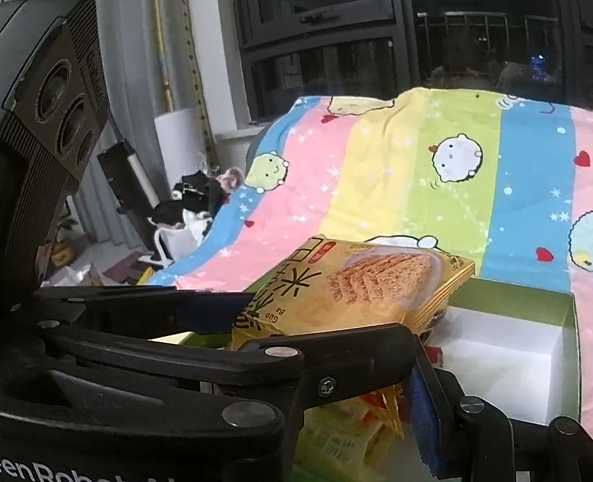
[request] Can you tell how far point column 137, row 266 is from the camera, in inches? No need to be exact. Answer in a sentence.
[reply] That's 55 inches.
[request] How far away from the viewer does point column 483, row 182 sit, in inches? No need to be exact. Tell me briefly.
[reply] 16 inches or so.
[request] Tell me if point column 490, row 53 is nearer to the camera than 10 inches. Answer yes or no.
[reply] No
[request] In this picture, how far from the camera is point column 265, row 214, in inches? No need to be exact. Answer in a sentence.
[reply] That's 22 inches.
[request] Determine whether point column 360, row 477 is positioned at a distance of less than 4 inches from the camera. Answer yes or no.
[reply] No
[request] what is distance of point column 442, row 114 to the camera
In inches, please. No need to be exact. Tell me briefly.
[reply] Estimated at 18 inches.
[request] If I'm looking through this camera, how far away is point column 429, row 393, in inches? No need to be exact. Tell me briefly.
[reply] 3 inches.
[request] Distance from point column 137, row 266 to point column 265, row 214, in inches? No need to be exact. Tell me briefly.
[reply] Close to 43 inches.
